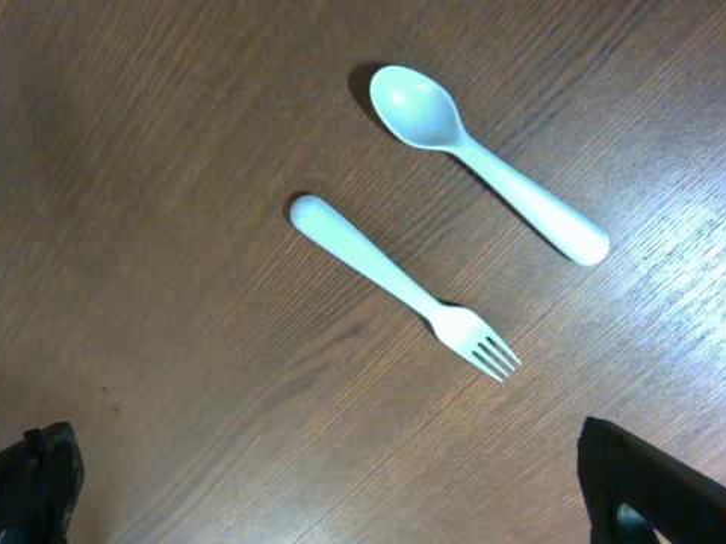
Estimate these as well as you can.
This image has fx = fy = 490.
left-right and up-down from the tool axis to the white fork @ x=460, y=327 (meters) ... 0.085 to the right and 0.081 down
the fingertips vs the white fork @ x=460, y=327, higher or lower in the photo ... lower
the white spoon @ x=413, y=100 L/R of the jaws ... right
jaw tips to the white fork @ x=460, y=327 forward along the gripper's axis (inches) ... 7.1
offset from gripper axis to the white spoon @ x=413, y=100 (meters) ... 0.050 to the right and 0.046 up
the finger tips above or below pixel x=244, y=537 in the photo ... above
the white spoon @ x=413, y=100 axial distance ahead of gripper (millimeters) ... 199
